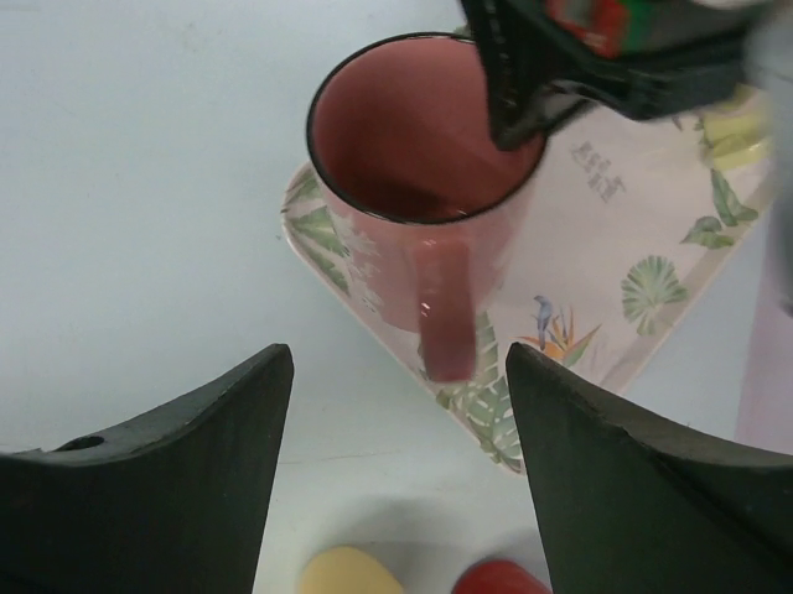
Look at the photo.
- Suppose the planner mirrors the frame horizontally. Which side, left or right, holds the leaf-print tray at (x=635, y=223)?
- left
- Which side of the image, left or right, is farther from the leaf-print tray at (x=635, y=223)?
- left
